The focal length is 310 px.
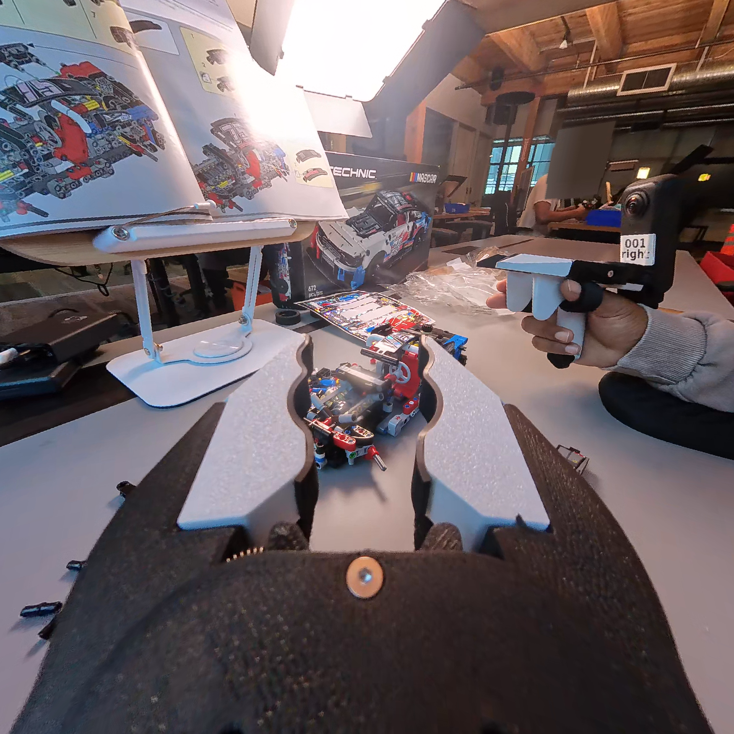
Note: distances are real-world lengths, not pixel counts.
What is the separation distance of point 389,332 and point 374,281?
344 millimetres

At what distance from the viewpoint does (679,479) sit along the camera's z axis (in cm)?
25.5

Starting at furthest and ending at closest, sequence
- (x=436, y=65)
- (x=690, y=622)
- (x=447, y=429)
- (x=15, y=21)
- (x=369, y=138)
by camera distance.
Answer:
(x=369, y=138) > (x=436, y=65) > (x=15, y=21) > (x=690, y=622) > (x=447, y=429)

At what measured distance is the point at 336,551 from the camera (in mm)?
196

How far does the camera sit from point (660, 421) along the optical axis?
0.296m

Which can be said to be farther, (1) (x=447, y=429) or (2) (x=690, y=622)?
(2) (x=690, y=622)

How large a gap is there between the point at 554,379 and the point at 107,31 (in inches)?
21.53

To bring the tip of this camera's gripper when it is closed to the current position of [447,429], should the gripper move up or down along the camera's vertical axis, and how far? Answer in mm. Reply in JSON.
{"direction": "down", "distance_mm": 31}

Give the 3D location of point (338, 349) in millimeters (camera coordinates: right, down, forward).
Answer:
(-41, -25, 448)

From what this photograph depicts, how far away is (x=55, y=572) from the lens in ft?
0.591

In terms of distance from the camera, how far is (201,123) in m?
0.318

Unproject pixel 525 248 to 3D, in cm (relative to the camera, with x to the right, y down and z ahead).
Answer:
(63.8, -47.7, 123.7)

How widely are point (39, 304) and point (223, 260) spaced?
1.829m

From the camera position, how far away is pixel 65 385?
1.150ft

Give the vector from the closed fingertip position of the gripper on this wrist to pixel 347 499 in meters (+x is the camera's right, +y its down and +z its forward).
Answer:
(-0.015, 0.113, 0.077)

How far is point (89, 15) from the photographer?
23.6 centimetres

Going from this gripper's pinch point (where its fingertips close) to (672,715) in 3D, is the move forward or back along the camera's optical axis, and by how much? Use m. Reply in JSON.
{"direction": "back", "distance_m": 0.112}

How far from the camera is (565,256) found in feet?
3.565

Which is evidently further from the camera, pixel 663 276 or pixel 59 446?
pixel 663 276

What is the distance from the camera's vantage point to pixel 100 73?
24.1 cm

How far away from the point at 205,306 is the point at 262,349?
183.8cm

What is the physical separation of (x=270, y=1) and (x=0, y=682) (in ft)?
2.130

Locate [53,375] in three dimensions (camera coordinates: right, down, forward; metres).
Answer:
(-0.332, 0.009, 0.327)

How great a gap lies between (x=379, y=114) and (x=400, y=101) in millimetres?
50

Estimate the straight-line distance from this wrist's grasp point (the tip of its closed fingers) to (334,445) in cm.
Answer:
12.9

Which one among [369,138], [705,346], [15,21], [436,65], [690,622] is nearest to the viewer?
[690,622]

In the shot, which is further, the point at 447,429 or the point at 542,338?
the point at 542,338
